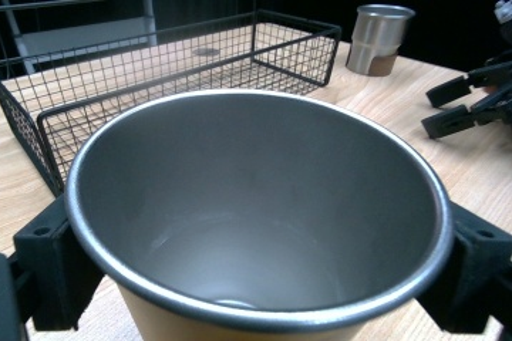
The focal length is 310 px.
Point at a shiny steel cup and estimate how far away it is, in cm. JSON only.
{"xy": [381, 19], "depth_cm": 41.7}
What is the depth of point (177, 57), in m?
0.525
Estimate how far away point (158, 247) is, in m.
0.118
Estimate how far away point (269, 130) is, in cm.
11.4
